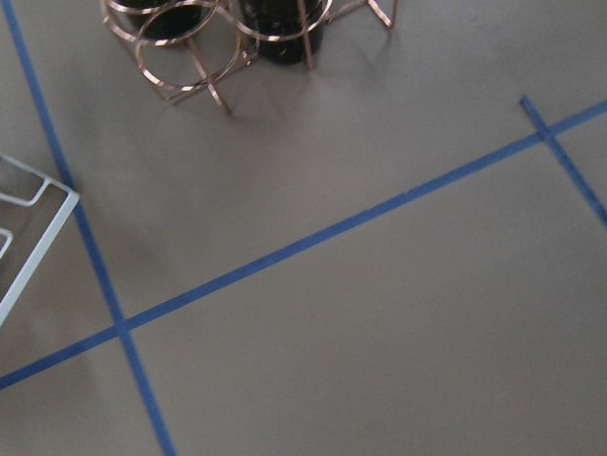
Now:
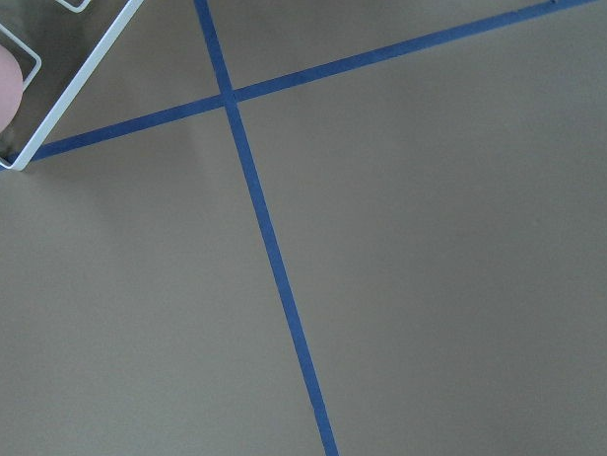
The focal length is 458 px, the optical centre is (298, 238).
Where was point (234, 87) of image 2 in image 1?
[125, 317]
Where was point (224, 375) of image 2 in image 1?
out of view
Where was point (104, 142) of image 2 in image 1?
[13, 386]
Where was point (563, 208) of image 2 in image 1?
[458, 386]
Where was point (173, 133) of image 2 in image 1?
[74, 368]
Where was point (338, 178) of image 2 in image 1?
[230, 388]
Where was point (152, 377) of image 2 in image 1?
out of view
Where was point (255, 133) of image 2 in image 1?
[148, 357]
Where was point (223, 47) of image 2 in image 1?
[114, 283]
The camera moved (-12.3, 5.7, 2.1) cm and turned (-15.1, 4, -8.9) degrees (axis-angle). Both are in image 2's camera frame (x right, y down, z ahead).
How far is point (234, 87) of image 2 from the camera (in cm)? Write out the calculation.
In image 1: (125, 317)
Lens distortion: small
With the camera's turn undone = (125, 317) rotated by (15.1, -4, 8.9) degrees = (87, 165)
Shift in x = 87 - 234 = -147 px
Pixels from centre = 87 - 298 = -211 px
Depth = (focal length · move right - pixels from centre · move ahead) / shift = (458 · (-12.3) - (-211) · 2.1) / (-147) = (-5633.4 - (-443.1)) / (-147) = -5190.3 / (-147) = 35.3 cm
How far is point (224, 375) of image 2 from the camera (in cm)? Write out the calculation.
In image 1: out of view, so can't triangulate
Depth by eye ≈ 36.3 cm
